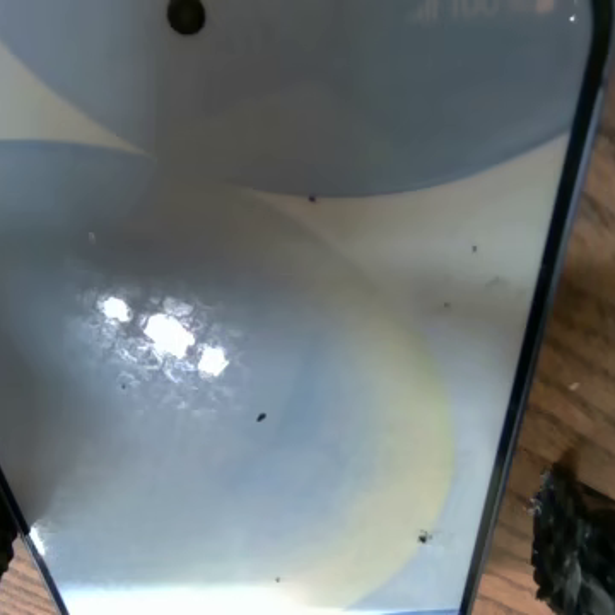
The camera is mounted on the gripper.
Q: How far is the phone located at (221,199) from the end effector fingertips?
1) 0.038 m
2) 0.056 m
A: 2
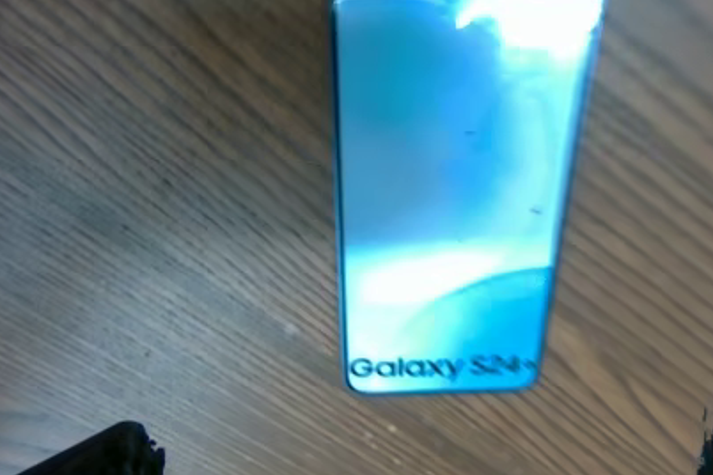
Q: How far is the phone located at (467,13) from the end effector fingertips?
1) 0.085 m
2) 0.060 m
3) 0.120 m
4) 0.169 m
A: 3
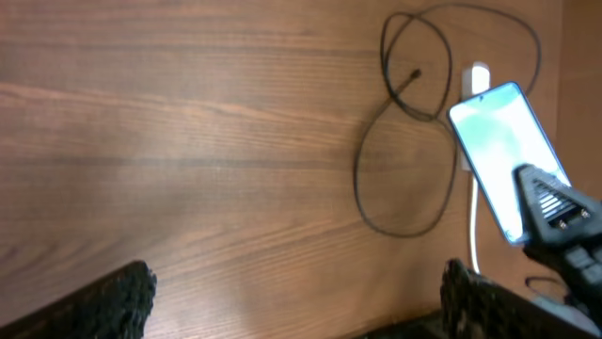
Q: How far is the phone located at (499,130) from the end effector fingertips?
1) 0.084 m
2) 0.202 m
3) 0.130 m
4) 0.313 m
A: 4
